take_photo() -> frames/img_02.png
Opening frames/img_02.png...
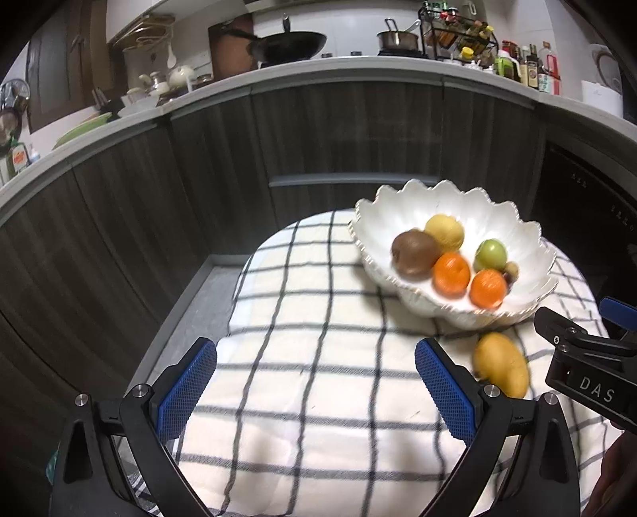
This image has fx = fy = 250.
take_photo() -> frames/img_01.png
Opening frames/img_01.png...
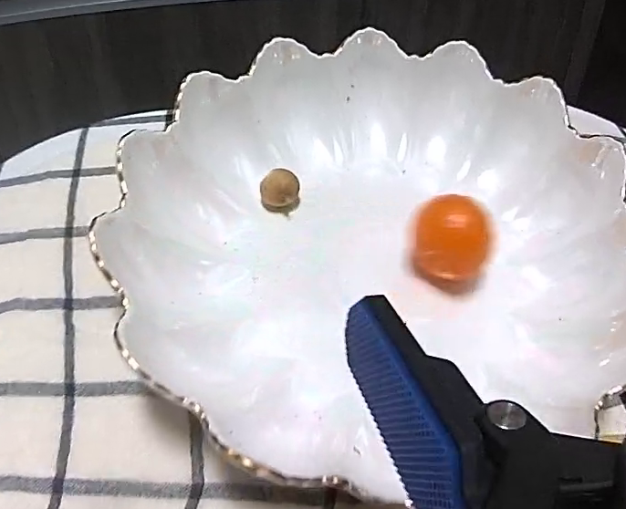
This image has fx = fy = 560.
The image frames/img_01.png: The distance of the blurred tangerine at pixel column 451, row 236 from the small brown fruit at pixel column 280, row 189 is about ten centimetres.
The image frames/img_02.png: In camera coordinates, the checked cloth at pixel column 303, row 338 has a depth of twenty-five centimetres.
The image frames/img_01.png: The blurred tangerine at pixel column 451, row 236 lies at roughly twenty-eight centimetres from the camera.
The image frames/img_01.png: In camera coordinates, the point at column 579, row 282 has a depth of twenty-nine centimetres.
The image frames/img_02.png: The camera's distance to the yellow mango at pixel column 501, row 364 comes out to sixteen centimetres.
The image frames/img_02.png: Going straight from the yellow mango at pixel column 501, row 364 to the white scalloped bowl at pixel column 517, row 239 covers twenty-two centimetres.
